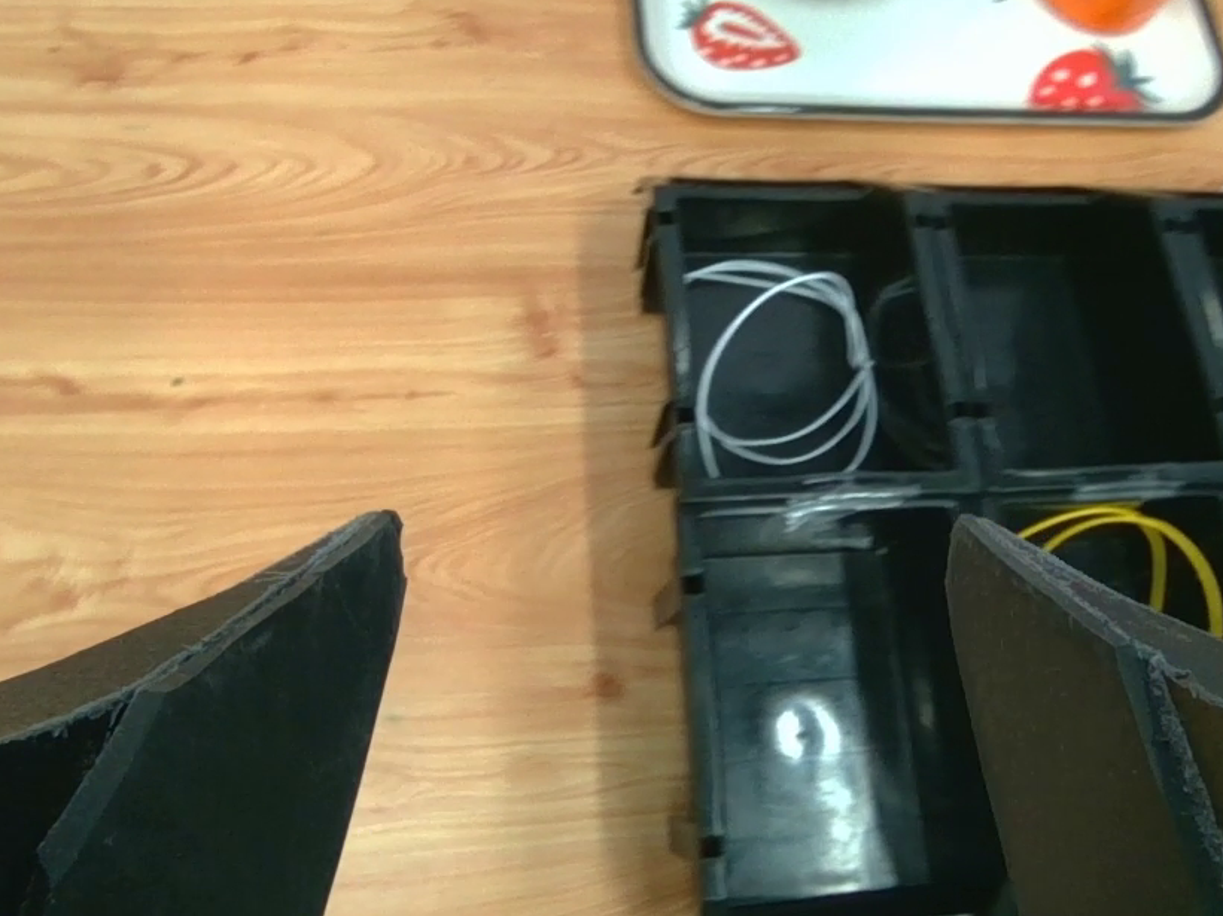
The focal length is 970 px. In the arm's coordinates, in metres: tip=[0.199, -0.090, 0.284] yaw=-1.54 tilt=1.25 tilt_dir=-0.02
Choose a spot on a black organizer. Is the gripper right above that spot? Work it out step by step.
Black organizer: at (1161, 350)
Going straight down, the gripper lands at: (596, 702)
Gap right in the picture ≈ 0.251 m
Gap up in the picture ≈ 0.154 m
Picture right, in the arm's axes = (cos(yaw), sin(yaw)) = (cos(-1.54), sin(-1.54)) = (0.031, -1.000)
Picture up, in the arm's axes = (-sin(yaw), cos(yaw)) = (1.000, 0.031)
Move = gap right × picture right + gap up × picture up = 0.251 × (0.031, -1.000) + 0.154 × (1.000, 0.031) = (0.162, -0.246) m
Goal = tip + move = (0.199, -0.090) + (0.162, -0.246) = (0.361, -0.336) m
Distance to move = √(0.162² + (-0.246)²) = 0.295 m
Lined up (within 0.02 m)? 0.295 ≥ 0.02, so no
